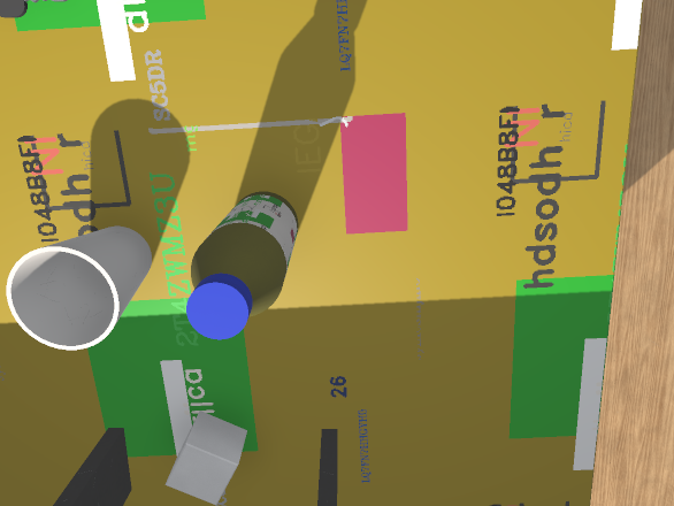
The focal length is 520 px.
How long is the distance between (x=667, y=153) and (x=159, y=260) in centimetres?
115.6

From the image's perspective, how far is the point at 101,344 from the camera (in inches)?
17.51

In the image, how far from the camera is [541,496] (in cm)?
49.3

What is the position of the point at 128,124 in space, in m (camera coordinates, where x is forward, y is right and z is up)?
(0.390, -0.159, 0.097)

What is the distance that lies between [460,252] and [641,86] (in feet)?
3.089

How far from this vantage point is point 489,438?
0.474m

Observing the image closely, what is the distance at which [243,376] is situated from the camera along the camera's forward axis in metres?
0.454

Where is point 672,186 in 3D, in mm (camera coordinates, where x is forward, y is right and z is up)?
(1164, 754, 149)

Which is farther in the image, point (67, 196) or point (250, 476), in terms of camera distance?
point (250, 476)

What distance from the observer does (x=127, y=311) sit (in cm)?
43.6

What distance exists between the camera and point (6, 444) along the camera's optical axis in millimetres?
475

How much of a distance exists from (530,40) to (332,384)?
31.7cm

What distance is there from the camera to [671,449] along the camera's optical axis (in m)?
1.371

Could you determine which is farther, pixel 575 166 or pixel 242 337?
pixel 242 337

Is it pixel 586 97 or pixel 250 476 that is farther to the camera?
pixel 250 476

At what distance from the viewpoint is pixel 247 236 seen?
28.8 centimetres

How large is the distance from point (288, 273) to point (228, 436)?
0.156m
